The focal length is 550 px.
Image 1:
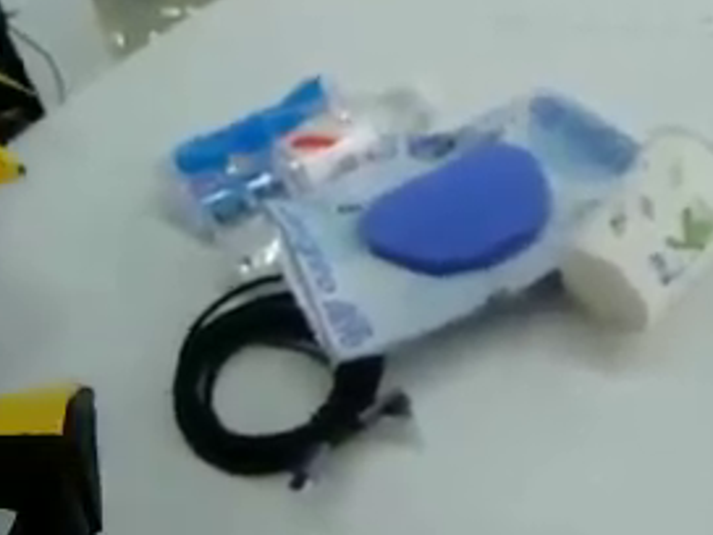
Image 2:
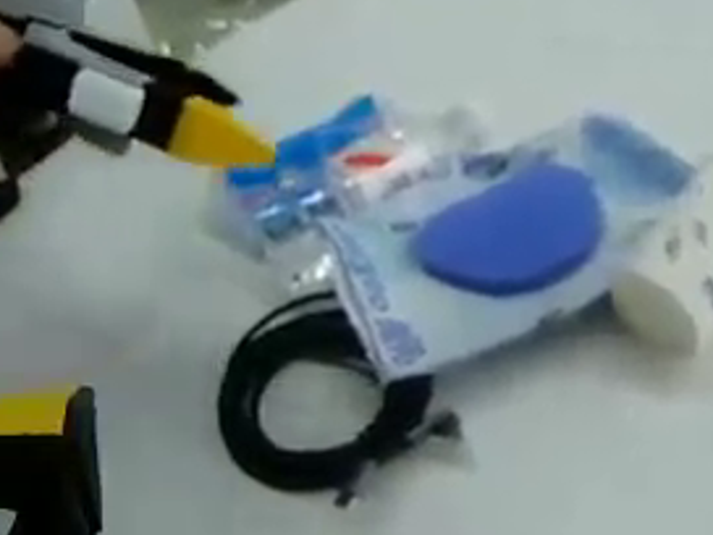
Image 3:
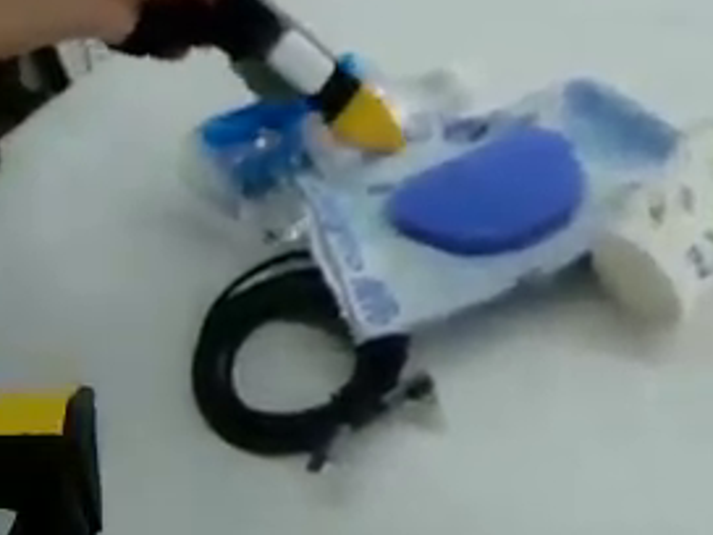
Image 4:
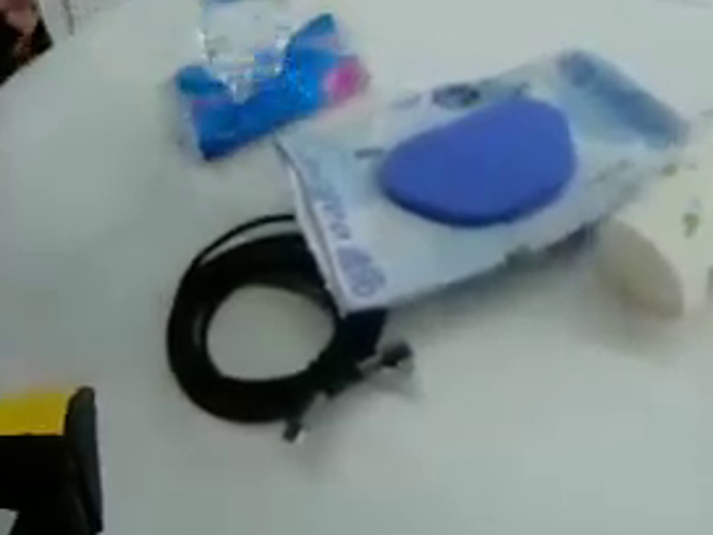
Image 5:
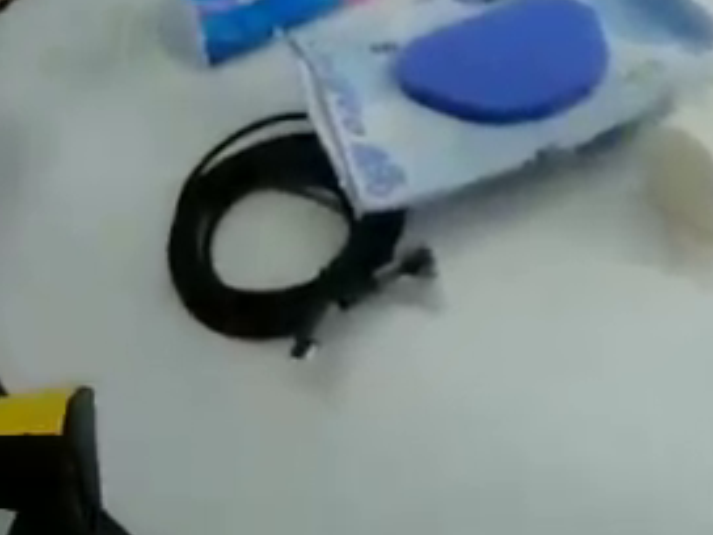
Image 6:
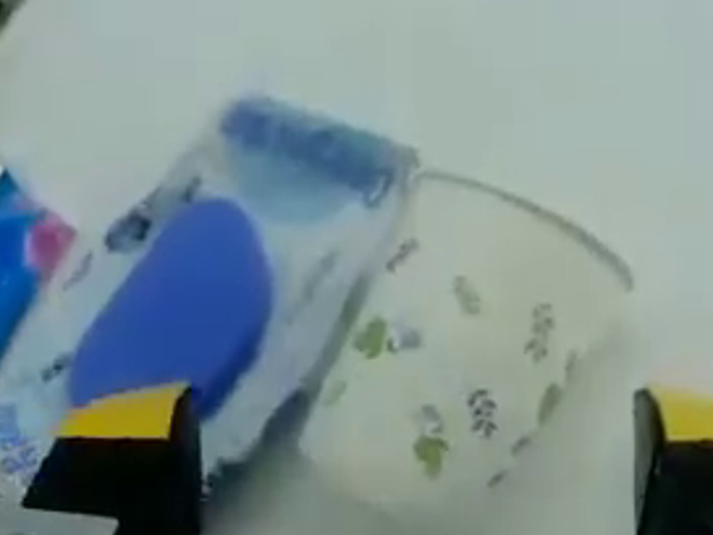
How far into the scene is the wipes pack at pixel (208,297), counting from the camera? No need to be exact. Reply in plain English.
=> Looks like 8 inches.
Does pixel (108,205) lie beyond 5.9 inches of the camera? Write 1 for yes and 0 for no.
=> 1
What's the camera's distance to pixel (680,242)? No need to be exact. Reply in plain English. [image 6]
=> 6 inches, roughly.
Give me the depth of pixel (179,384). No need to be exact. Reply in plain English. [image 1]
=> It's about 11 inches away.
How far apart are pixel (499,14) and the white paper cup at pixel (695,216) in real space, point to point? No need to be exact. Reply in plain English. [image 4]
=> Somewhere around 12 inches.
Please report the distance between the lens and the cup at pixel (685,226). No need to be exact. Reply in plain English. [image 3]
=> Depth: 8 inches.
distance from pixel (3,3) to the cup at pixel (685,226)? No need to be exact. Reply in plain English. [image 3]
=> 12 inches or so.
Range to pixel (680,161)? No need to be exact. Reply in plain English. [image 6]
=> That's 7 inches.
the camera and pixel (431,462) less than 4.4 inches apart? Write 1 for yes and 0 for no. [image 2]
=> 0
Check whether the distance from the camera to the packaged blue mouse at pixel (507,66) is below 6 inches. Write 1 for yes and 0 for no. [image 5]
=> 0
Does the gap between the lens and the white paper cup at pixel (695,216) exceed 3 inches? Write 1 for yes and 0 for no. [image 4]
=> 1
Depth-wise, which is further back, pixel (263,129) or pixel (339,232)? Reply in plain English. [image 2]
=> Pixel (263,129) is the more distant one.
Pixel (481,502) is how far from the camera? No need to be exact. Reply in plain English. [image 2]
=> About 8 inches.
